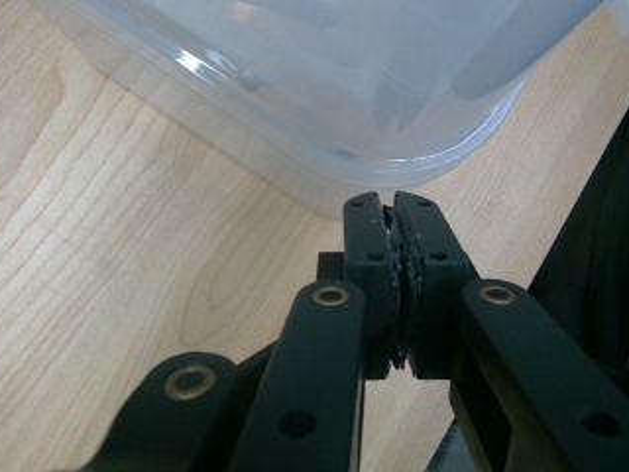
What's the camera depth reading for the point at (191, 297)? About 209 mm.
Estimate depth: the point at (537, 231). About 215 mm.
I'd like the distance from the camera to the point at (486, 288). About 76 mm.
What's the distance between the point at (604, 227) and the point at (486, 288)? About 213 mm.
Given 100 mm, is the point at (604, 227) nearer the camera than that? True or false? False.
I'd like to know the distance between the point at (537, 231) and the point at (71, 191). About 233 mm.
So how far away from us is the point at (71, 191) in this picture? About 212 mm.
